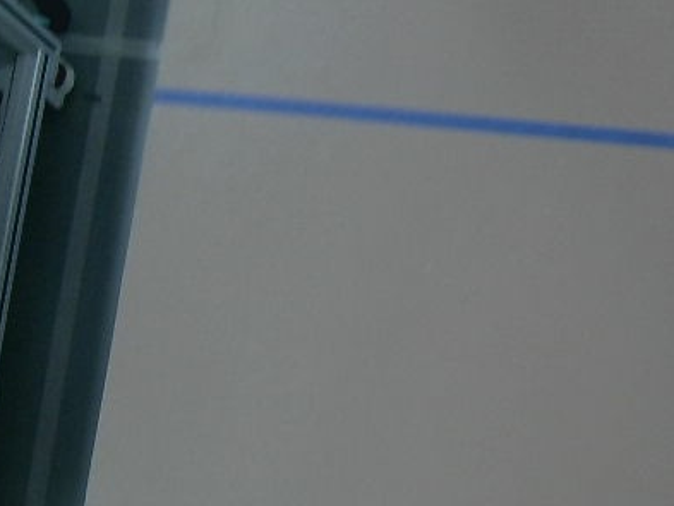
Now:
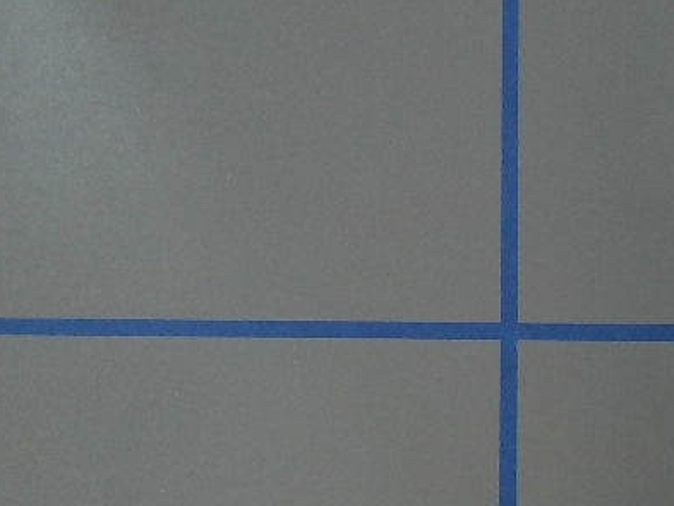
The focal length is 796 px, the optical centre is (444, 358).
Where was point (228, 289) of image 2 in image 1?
[502, 95]
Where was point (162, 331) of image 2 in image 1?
[438, 128]
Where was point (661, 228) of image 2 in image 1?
out of view
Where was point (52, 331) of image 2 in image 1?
[340, 120]
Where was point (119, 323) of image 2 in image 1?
[400, 117]
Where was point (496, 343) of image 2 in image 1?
out of view
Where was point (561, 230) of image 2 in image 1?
out of view
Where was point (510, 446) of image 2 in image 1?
out of view
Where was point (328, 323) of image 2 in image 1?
[591, 133]
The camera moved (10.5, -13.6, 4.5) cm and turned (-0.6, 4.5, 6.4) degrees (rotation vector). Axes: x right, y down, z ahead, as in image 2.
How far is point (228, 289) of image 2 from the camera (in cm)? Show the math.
Match in image 1: (502, 95)
Lens distortion: small
Corrected for the turn = (502, 95) rotated by (0.6, -4.5, -6.4) degrees = (409, 85)
Shift in y = 85 - 289 = -204 px
Pixels from centre = 85 - 358 = -273 px
Depth = (focal length · move down - pixels from centre · move ahead) / shift = (796 · (-13.6) - (-273) · 4.5) / (-204) = (-10825.6 - (-1228.5)) / (-204) = -9597.1 / (-204) = 47.0 cm
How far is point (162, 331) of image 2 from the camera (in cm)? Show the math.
Match in image 1: (438, 128)
Lens distortion: small
Corrected for the turn = (438, 128) rotated by (0.6, -4.5, -6.4) degrees = (349, 123)
Shift in y = 123 - 331 = -208 px
Pixels from centre = 123 - 358 = -235 px
Depth = (focal length · move down - pixels from centre · move ahead) / shift = (796 · (-13.6) - (-235) · 4.5) / (-208) = (-10825.6 - (-1057.5)) / (-208) = -9768.1 / (-208) = 47.0 cm
